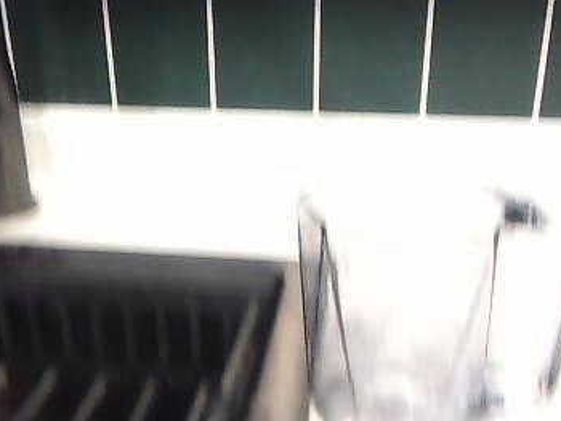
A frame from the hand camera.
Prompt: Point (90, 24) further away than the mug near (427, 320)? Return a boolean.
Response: true

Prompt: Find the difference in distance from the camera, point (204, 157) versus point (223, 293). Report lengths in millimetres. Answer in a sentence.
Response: The offset in depth of point (204, 157) relative to point (223, 293) is 150 mm.

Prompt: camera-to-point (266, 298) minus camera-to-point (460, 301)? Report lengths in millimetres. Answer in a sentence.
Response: Point (266, 298) is more remote from the camera than point (460, 301) by 141 mm.

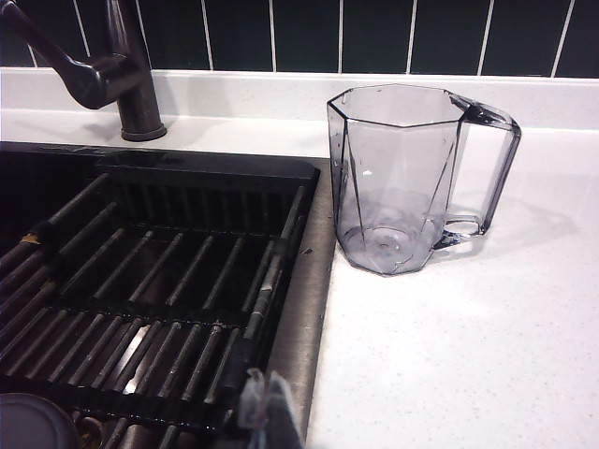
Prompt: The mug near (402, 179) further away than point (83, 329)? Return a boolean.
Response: false

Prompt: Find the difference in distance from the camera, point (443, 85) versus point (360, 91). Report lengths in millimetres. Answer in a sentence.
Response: The offset in depth of point (443, 85) relative to point (360, 91) is 212 mm.

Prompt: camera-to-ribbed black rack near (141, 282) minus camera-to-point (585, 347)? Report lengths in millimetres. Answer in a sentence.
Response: The ribbed black rack near (141, 282) is more remote from the camera than point (585, 347) by 140 mm.

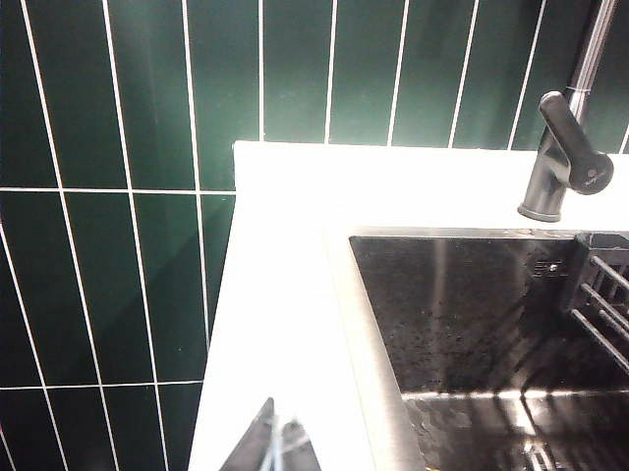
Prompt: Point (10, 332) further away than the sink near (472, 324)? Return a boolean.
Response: true

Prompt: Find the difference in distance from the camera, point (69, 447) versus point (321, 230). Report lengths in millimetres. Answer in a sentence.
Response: The offset in depth of point (69, 447) relative to point (321, 230) is 251 mm.

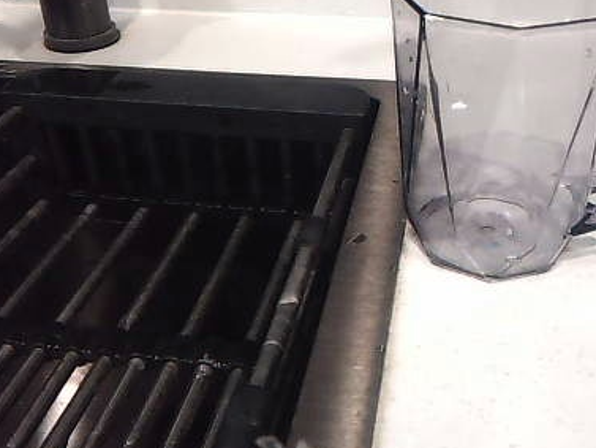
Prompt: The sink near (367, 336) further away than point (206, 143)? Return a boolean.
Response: false

